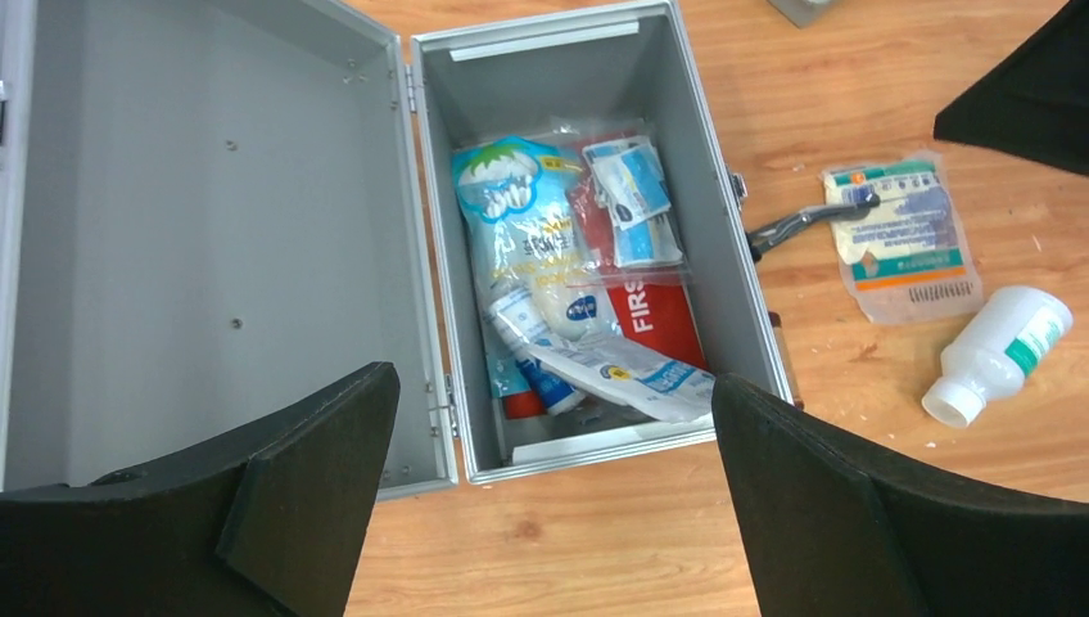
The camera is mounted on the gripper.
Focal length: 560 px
[INFO] the white plastic bottle located at x=1022, y=321 size along longest axis: 10.5 centimeters
